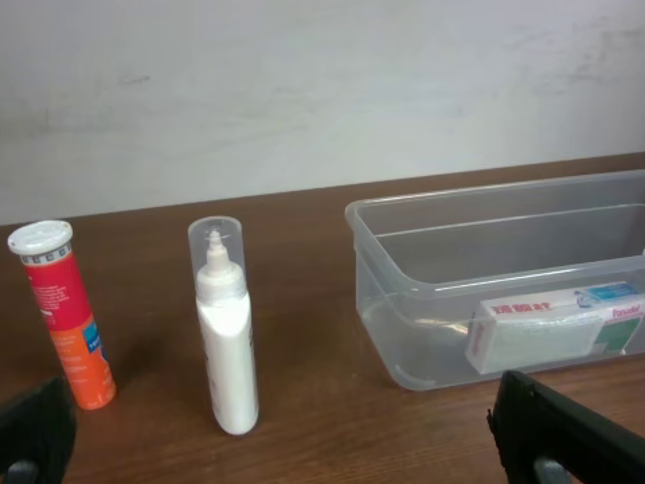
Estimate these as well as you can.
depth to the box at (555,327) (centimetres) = 31.2
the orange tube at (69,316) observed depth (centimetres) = 26.1
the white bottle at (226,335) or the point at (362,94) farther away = point at (362,94)
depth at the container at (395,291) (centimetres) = 27.2
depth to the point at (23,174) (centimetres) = 53.1
